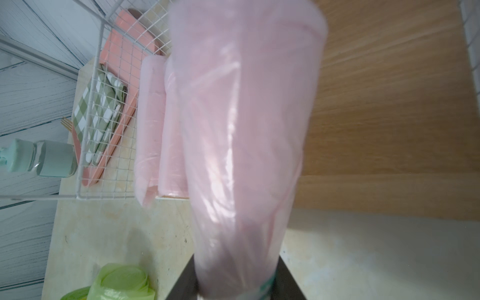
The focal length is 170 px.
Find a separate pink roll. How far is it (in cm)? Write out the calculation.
Pixel: (150, 106)
Edge pixels: (142, 205), (155, 55)
Span in the image = sqrt((155 - 142)**2 + (205 - 55)**2) = 151 px
True span ~ 14.8 cm
Distance from the camera = focal length * true span / span in the image = 170 * 14.8 / 151 = 16.7 cm
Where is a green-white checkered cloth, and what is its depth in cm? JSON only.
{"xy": [107, 114], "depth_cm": 30.7}
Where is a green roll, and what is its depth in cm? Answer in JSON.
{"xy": [120, 282], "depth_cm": 19.6}
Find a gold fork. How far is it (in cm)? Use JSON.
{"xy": [67, 123], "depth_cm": 44.4}
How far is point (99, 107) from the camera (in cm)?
33.6
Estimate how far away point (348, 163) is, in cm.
10.9
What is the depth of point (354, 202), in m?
0.105
